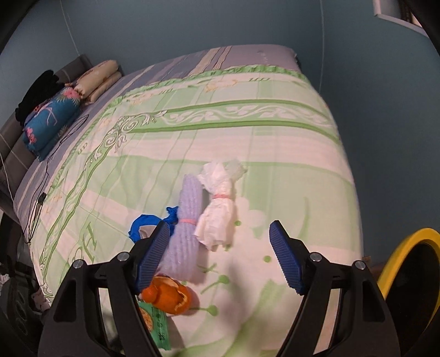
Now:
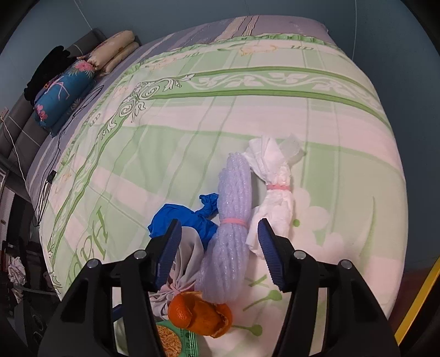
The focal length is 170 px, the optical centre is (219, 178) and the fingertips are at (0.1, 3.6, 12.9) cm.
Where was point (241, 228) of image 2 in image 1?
[191, 225]
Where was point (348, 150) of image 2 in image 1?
[283, 164]
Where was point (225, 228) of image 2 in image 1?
[180, 226]
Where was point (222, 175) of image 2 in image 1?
[181, 191]
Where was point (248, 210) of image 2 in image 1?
[198, 213]
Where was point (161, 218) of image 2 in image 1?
[138, 224]
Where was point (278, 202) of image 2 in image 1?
[218, 206]
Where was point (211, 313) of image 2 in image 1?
[173, 291]
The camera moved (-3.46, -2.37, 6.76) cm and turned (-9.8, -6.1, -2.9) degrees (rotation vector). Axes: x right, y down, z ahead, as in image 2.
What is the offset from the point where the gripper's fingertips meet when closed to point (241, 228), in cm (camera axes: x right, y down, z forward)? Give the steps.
Same point in image 1: (191, 225)
Lens distortion: small
Corrected for the turn = (191, 225) rotated by (9.8, 6.1, 2.9) degrees = (208, 193)
Disparity in y = 193 - 228 = -35 px
Pixels from centre = 193 - 178 = 15 px
Depth = (focal length * move down - pixels from centre * move ahead) / disparity = (170 * (-2.37) - 15 * 6.76) / (-35) = (-402.9 - 101.4) / (-35) = -504.3 / (-35) = 14.4 cm
Right of the camera ~ 1.9 cm
Down from the camera ~ 4.4 cm
From the fingertips = (right, down, depth) - fingertips = (1.9, 4.4, 14.4) - (0.1, 3.6, 12.9) = (1.8, 0.8, 1.5) cm
Between the fingers? maybe
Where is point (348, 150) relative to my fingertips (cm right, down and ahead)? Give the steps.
Same point in image 1: (283, 164)
Lens distortion: too large to triangulate
Estimated depth ~ 16.8 cm
Right of the camera ~ 16.4 cm
Down from the camera ~ -3.6 cm
From the fingertips = (right, down, depth) - fingertips = (16.4, -3.6, 16.8) - (0.1, 3.6, 12.9) = (16.3, -7.2, 3.9) cm
Between the fingers? no
